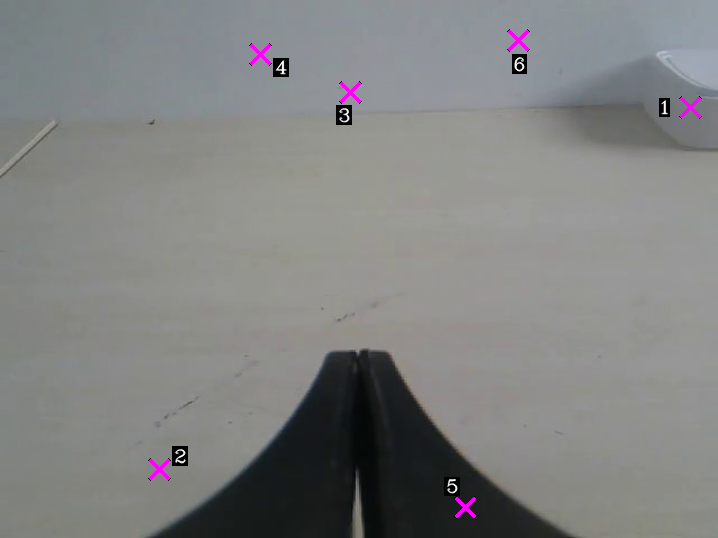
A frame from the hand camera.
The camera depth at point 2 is 28.8 cm.
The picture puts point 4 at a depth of 61.1 cm.
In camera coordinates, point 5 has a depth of 6.5 cm.
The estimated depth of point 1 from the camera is 54.4 cm.
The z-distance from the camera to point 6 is 60.6 cm.
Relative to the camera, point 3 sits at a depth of 64.0 cm.
